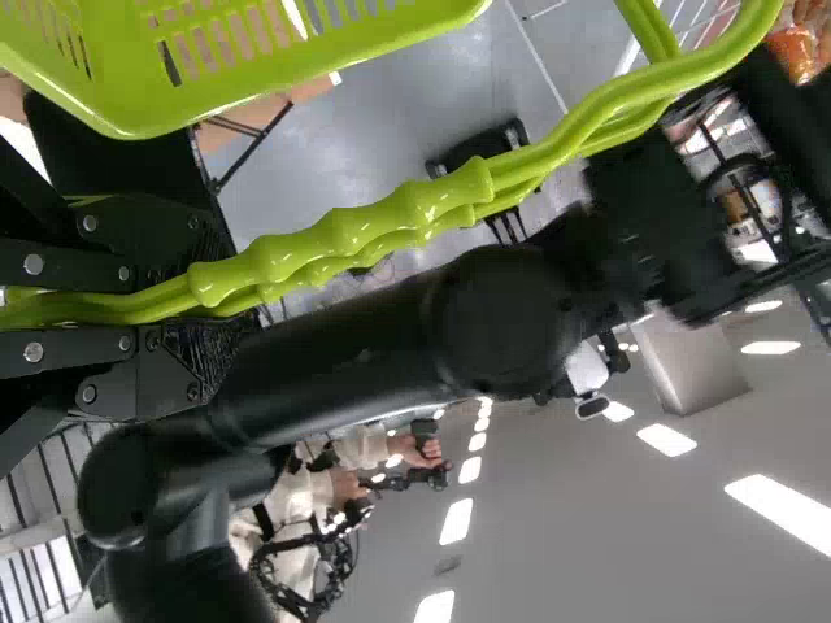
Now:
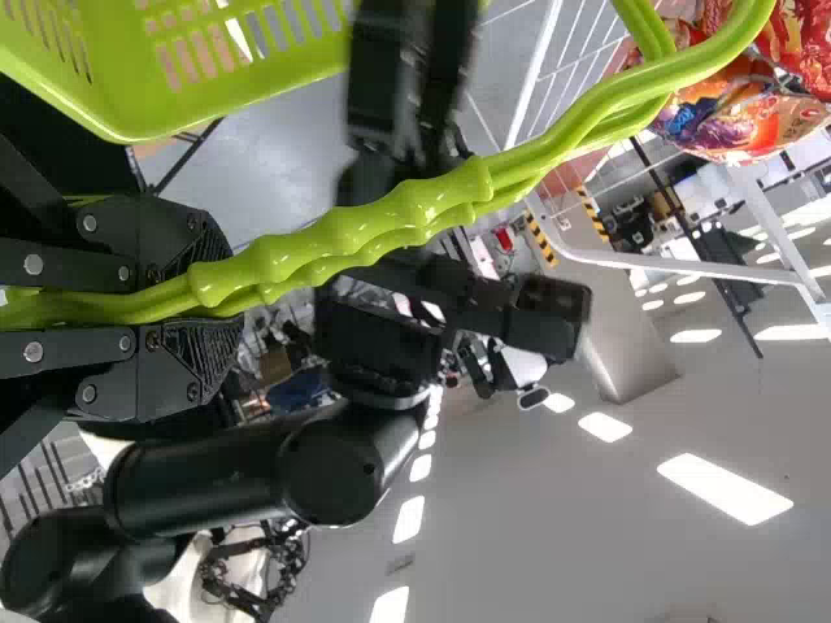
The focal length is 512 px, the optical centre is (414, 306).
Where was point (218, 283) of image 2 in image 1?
moved
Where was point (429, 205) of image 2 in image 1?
moved
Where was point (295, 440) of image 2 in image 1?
moved
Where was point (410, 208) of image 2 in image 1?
moved
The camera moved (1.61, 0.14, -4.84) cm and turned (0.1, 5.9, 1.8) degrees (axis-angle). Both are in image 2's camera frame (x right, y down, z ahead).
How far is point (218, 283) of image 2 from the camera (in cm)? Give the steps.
Match in image 1: it moved, so can't triangulate
Depth ≈ 14.4 cm
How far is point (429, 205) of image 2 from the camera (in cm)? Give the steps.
Match in image 1: it moved, so can't triangulate
Depth ≈ 14.3 cm
